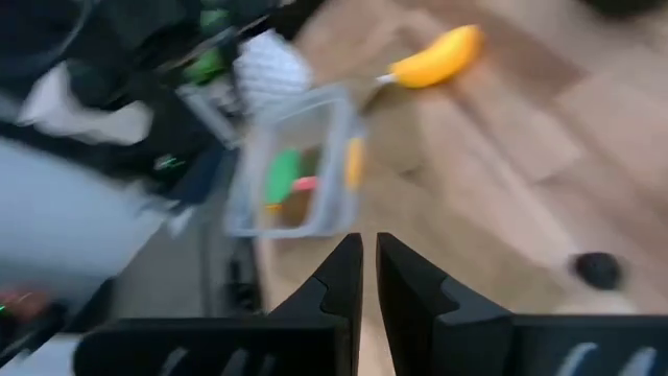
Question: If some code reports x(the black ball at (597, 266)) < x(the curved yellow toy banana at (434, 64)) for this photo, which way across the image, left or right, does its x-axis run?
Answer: left

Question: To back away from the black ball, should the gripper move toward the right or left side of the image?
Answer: left

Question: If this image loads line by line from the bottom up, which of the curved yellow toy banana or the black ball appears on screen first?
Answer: the black ball

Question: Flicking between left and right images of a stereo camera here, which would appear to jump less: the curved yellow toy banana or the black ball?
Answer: the curved yellow toy banana

